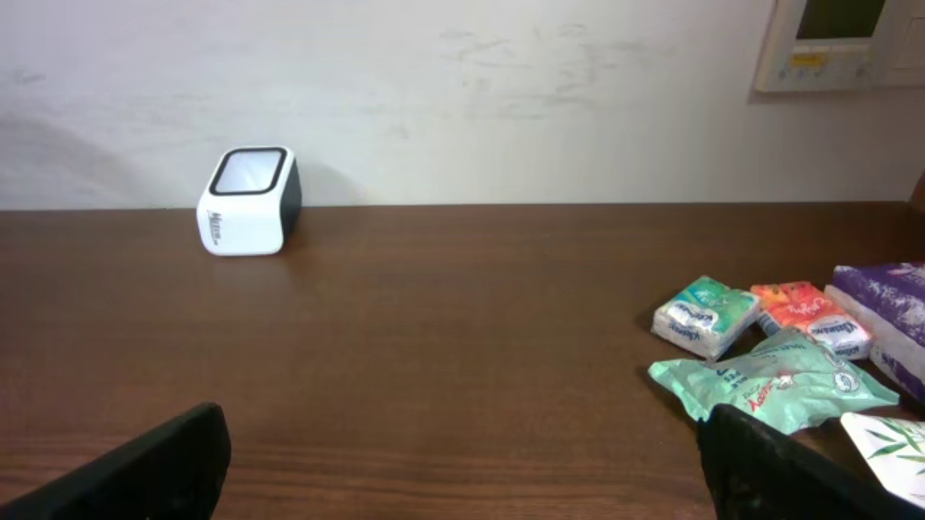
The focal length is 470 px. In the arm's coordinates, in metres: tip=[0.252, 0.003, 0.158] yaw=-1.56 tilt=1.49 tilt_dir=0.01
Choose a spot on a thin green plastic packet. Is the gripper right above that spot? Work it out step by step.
Thin green plastic packet: pixel (788, 383)
Going straight down, the gripper lands: below the picture
Error right in the picture ≈ 0.203 m
Error up in the picture ≈ 0.153 m
Picture right, in the arm's axes = (cos(yaw), sin(yaw)) = (cos(-1.56), sin(-1.56)) = (0.011, -1.000)
Picture up, in the arm's axes = (-sin(yaw), cos(yaw)) = (1.000, 0.011)
Move = error right * picture right + error up * picture up = 0.203 * (0.011, -1.000) + 0.153 * (1.000, 0.011) = (0.155, -0.201) m
Goal = tip + move = (0.252, 0.003) + (0.155, -0.201) = (0.407, -0.198) m
Length of the move = sqrt(0.155^2 + (-0.201)^2) = 0.254 m
Lined up (within 0.02 m)? 0.254 >= 0.02, so no
